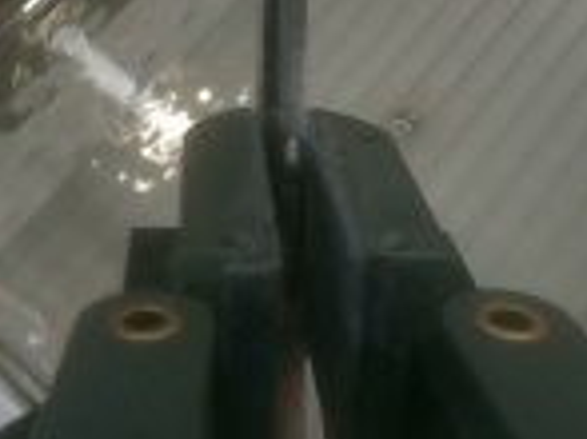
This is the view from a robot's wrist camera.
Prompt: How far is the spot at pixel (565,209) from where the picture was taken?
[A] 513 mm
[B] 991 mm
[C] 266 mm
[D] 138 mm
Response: [C]

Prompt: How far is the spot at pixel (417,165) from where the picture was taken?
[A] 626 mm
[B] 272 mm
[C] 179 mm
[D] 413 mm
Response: [B]

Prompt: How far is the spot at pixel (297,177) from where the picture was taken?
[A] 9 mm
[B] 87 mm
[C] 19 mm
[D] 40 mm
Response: [B]

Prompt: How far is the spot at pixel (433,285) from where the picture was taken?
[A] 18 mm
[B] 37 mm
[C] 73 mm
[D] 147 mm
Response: [C]

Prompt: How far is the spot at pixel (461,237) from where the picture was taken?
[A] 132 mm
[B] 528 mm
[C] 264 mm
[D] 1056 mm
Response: [C]

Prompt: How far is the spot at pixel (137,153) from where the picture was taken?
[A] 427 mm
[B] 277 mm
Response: [B]

